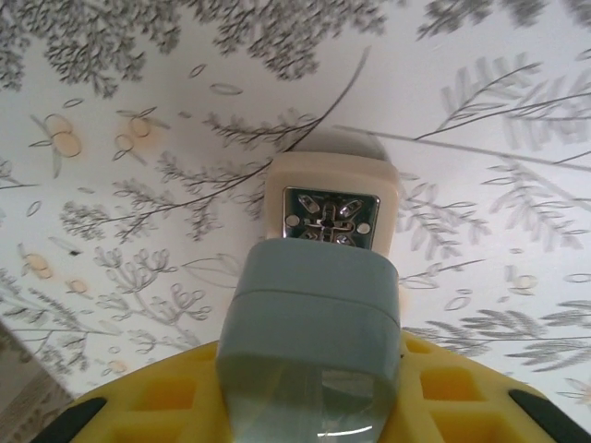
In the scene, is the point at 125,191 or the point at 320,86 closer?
the point at 320,86

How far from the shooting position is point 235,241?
0.134 metres

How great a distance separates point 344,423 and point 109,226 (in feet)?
0.383

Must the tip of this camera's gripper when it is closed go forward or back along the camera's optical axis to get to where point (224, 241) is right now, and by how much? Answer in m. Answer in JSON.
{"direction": "forward", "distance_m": 0.041}

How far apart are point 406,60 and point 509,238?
6.6cm

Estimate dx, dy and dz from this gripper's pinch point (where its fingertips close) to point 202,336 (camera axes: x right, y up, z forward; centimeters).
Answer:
(-4.6, -1.8, 7.2)

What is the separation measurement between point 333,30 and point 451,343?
12.2 cm

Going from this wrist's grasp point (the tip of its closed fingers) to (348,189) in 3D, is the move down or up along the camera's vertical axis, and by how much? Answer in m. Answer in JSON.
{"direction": "up", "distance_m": 0.043}

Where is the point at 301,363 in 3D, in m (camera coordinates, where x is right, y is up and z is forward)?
(0.000, -0.025, 0.062)

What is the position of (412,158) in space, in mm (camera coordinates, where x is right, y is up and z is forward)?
(34, 19, 108)

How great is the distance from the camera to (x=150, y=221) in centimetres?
13.6

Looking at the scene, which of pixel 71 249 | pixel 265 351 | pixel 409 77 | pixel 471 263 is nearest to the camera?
pixel 265 351

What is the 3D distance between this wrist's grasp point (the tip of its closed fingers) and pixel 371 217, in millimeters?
41

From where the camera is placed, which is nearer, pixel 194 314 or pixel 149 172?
pixel 149 172

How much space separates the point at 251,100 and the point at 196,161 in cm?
2.9

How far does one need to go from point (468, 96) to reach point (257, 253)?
71 millimetres

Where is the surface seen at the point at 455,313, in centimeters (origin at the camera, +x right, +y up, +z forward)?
(5.9, -3.4, 13.5)

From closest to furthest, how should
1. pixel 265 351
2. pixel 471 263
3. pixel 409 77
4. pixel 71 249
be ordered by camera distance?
pixel 265 351 < pixel 409 77 < pixel 471 263 < pixel 71 249

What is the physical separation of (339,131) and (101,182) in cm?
8.8

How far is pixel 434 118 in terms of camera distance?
101mm

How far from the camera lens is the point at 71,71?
11.1cm

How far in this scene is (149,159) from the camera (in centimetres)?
12.2

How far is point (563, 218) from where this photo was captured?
0.359ft

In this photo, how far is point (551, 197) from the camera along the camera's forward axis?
10.7 centimetres

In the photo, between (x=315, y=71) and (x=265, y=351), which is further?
(x=315, y=71)

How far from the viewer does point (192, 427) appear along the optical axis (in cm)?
5.5

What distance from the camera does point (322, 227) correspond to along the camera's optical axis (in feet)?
0.348
